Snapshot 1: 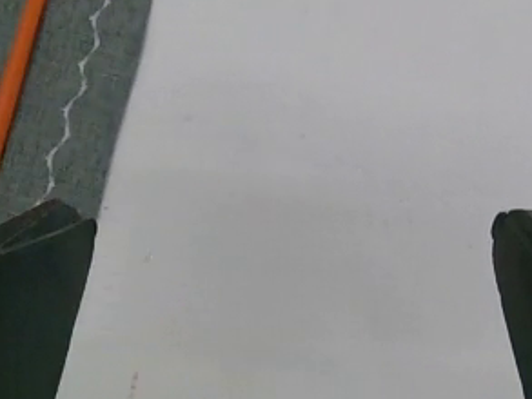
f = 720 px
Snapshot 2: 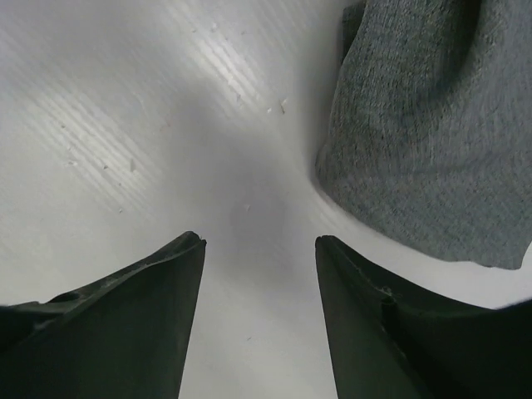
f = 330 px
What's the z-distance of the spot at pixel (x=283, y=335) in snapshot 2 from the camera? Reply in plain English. Estimated at 23.6 cm.
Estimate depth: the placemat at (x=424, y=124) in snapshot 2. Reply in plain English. It's about 12.3 cm away.
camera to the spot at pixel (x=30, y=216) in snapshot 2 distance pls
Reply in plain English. Maybe 16.5 cm.
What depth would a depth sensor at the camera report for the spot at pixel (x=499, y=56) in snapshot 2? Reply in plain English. About 11.9 cm from the camera.
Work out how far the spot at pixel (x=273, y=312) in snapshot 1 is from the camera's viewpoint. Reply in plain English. That's 31.3 cm.
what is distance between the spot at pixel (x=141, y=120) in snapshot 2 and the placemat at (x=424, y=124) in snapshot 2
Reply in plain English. Roughly 13.1 cm in a straight line.
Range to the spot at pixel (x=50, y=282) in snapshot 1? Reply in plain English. The spot at pixel (x=50, y=282) in snapshot 1 sits about 13.2 cm away.
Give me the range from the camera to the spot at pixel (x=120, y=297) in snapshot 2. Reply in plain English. I'd say 7.3 cm.
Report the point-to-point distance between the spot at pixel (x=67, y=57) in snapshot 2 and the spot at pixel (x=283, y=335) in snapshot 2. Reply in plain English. Roughly 21.3 cm.
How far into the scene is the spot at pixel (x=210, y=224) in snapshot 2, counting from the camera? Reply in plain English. Around 19.2 cm.
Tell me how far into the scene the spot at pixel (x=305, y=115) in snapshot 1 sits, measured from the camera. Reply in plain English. It's roughly 33.8 cm from the lens.
